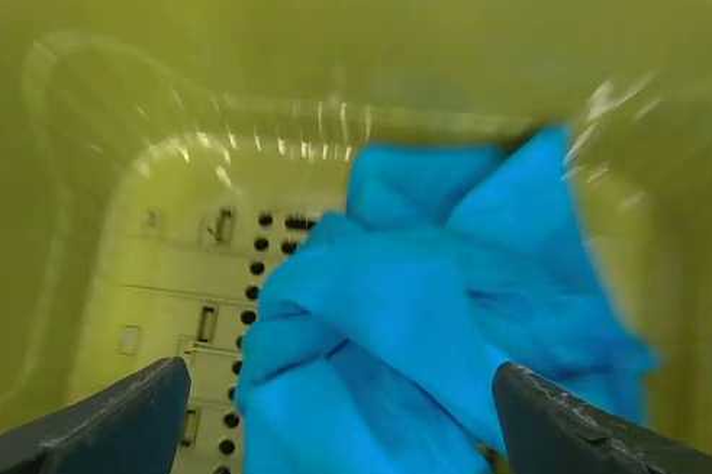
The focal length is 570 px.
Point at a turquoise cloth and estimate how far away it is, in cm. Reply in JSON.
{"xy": [454, 273], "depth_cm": 25.9}
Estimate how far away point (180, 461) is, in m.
0.337
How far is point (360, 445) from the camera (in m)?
0.245
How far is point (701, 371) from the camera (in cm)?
27.9
